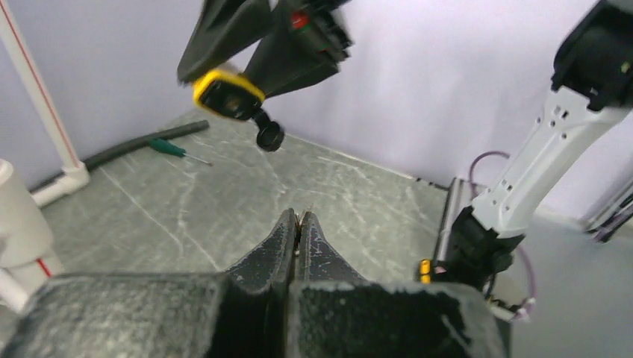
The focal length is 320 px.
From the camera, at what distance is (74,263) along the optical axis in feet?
1.64

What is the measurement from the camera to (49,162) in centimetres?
59.6

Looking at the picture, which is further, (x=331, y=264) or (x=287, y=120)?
(x=287, y=120)

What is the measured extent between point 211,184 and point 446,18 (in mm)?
564

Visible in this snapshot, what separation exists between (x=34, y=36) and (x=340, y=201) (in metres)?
0.60

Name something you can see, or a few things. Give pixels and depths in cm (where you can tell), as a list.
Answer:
- silver-grey key [301, 216]
- padlock [226, 93]: 21.3 cm

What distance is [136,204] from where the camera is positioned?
0.61m

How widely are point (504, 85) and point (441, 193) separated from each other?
0.835ft

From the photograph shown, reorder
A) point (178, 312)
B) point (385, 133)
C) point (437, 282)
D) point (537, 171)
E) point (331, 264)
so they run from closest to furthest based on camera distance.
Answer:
1. point (178, 312)
2. point (331, 264)
3. point (537, 171)
4. point (437, 282)
5. point (385, 133)

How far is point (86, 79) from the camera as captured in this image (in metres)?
0.61

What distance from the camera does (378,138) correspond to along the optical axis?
80.1 cm

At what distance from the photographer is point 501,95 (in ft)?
2.08

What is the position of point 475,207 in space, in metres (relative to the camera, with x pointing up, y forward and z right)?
(-0.038, 0.462, 0.230)

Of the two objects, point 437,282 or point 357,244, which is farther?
point 357,244

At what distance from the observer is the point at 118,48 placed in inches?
25.51

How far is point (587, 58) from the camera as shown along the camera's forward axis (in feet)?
1.04

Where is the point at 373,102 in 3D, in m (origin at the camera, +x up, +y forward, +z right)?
(0.184, 0.756, 0.136)

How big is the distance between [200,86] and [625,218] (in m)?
0.80
